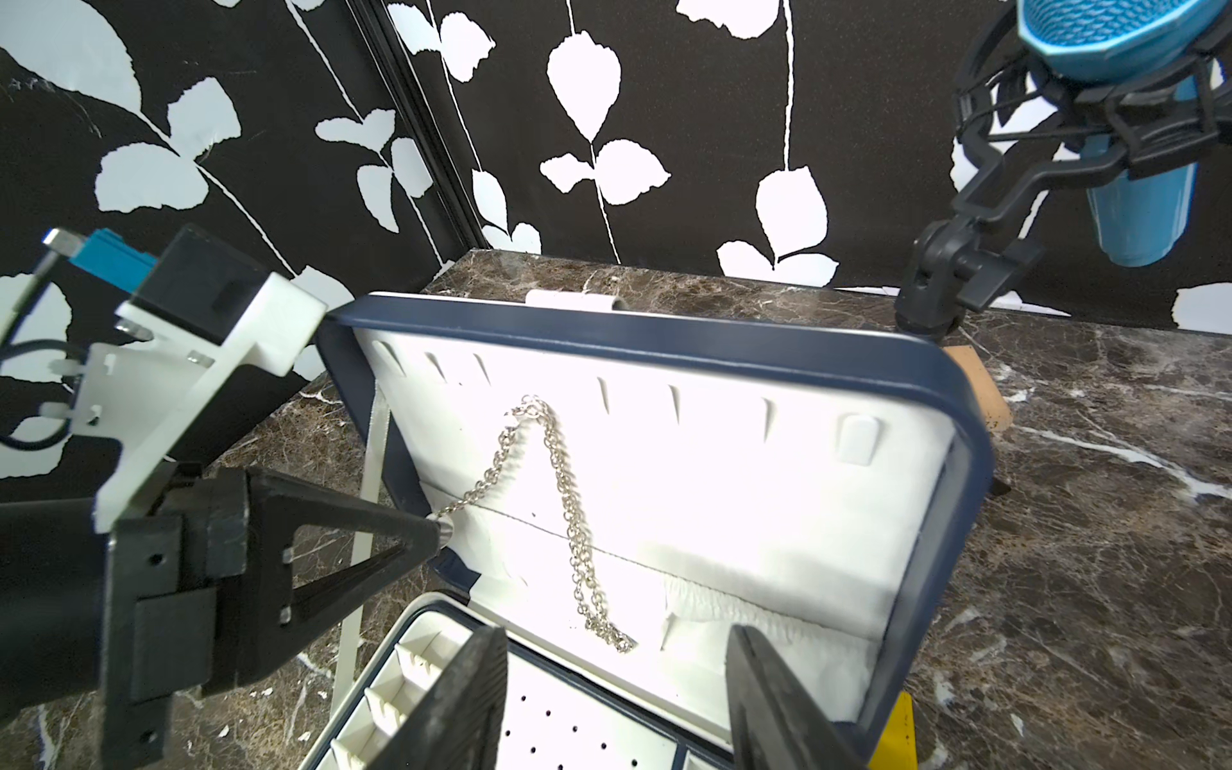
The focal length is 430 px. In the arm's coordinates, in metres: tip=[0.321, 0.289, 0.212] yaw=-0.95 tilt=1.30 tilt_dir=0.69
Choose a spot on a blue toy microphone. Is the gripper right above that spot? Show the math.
Blue toy microphone: at (1101, 41)
Spot straight below the gripper: (683, 762)
Gap right in the picture: about 0.159 m
Gap up in the picture: about 0.125 m
Picture right, in the arm's axes = (cos(yaw), sin(yaw)) = (cos(-0.95), sin(-0.95)) = (0.582, -0.813)
Picture up, in the arm's axes = (-sin(yaw), cos(yaw)) = (0.813, 0.582)
Move = gap right * picture right + gap up * picture up = 0.159 * (0.582, -0.813) + 0.125 * (0.813, 0.582) = (0.194, -0.057) m
Goal = tip + move = (0.321, 0.289) + (0.194, -0.057) = (0.515, 0.232) m
Length of the move = sqrt(0.194^2 + (-0.057)^2) = 0.202 m
Lined up (within 0.02 m)? 0.202 >= 0.02, so no
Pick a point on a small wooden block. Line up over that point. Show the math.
Small wooden block: at (998, 418)
Spot straight below the gripper: (683, 762)
Gap right in the picture: about 0.242 m
Gap up in the picture: about 0.184 m
Picture right, in the arm's axes = (cos(yaw), sin(yaw)) = (cos(-0.95), sin(-0.95)) = (0.582, -0.813)
Picture up, in the arm's axes = (-sin(yaw), cos(yaw)) = (0.813, 0.582)
Move = gap right * picture right + gap up * picture up = 0.242 * (0.582, -0.813) + 0.184 * (0.813, 0.582) = (0.290, -0.090) m
Goal = tip + move = (0.321, 0.289) + (0.290, -0.090) = (0.611, 0.199) m
Length of the move = sqrt(0.290^2 + (-0.090)^2) = 0.304 m
Lined up already (within 0.02 m)? 0.304 >= 0.02, so no
